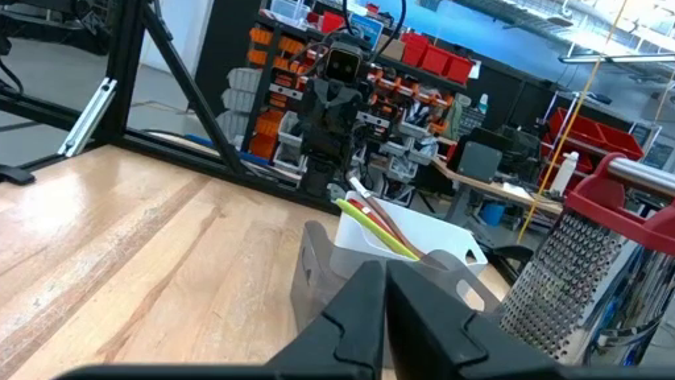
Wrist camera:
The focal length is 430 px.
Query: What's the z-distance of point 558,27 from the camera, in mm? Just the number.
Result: 4743
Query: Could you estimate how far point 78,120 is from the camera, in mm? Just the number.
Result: 653
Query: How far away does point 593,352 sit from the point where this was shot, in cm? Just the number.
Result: 40.2
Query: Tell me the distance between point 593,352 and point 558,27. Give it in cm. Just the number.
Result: 524.3
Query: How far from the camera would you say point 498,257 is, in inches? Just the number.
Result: 31.3
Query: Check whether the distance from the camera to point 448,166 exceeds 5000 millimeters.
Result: No
